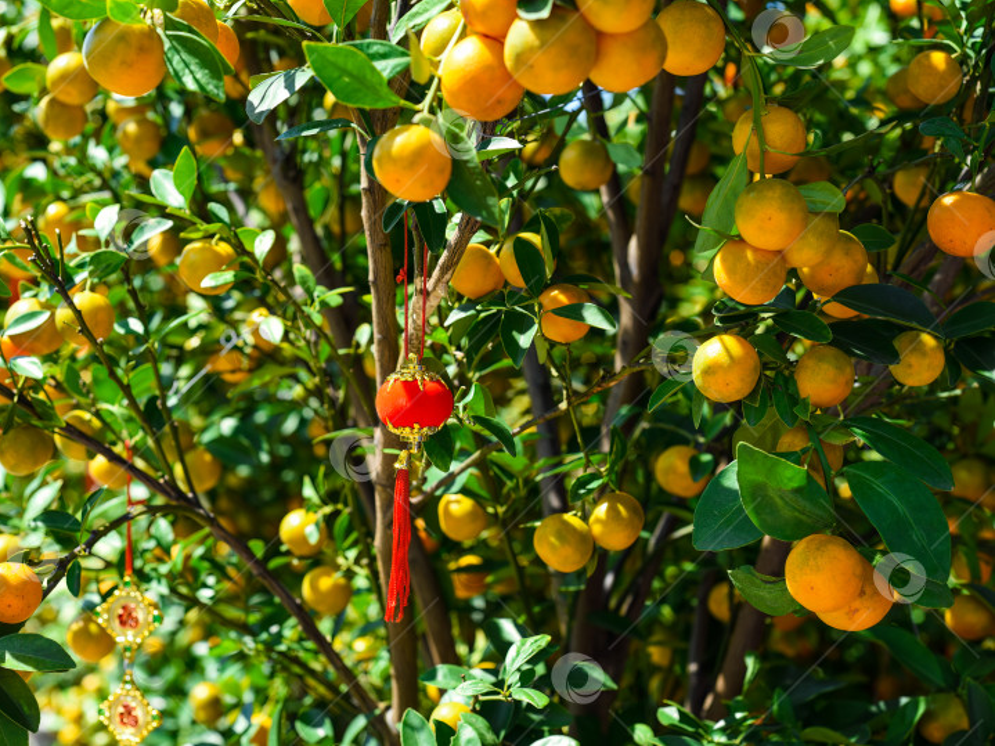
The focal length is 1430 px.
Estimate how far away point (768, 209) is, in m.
0.631
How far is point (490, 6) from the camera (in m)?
0.567
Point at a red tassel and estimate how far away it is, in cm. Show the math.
Pixel: (400, 547)
Edge pixels: (396, 622), (404, 464)
Apparent span = sqrt((404 - 396)^2 + (622 - 464)^2) = 158 px
Real span ≈ 8.2 cm
Distance from the camera = focal length * real span / apparent span = 1430 * 8.2 / 158 = 74.2 cm
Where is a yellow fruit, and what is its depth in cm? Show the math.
Pixel: (551, 51)
Edge pixels: (505, 61), (595, 42)
Apparent span = sqrt((595 - 505)^2 + (61 - 42)^2) = 92 px
Real span ≈ 3.6 cm
Distance from the camera = focal length * real span / apparent span = 1430 * 3.6 / 92 = 56.0 cm
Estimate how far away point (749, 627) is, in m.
0.943
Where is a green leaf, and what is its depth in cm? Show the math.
Pixel: (904, 516)
Edge pixels: (861, 462), (947, 580)
Apparent span = sqrt((947 - 861)^2 + (580 - 462)^2) = 146 px
Real span ≈ 6.3 cm
Distance from the camera = focal length * real span / apparent span = 1430 * 6.3 / 146 = 61.7 cm
